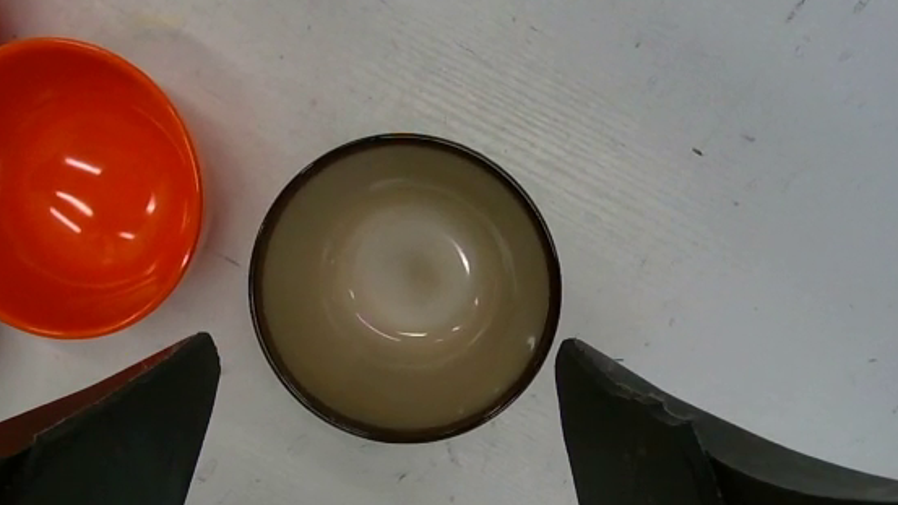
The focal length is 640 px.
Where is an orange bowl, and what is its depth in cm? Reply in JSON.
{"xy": [59, 177], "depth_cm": 26.7}
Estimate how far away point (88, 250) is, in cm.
27.0
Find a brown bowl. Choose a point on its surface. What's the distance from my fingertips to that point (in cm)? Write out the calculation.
Where the fingertips would meet: at (384, 354), depth ≈ 14.9 cm
Brown bowl: at (405, 283), depth ≈ 27.8 cm
Forward = object depth - fingertip depth = 27.8 - 14.9 = 12.9 cm
Right of the fingertips ≈ 0.4 cm
Down from the fingertips ≈ -1.7 cm
Straight-line distance = sqrt(forward^2 + right^2 + down^2) = sqrt(12.9^2 + 0.4^2 + (-1.7)^2) = 13.0 cm
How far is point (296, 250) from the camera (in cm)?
24.4
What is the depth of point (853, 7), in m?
0.26
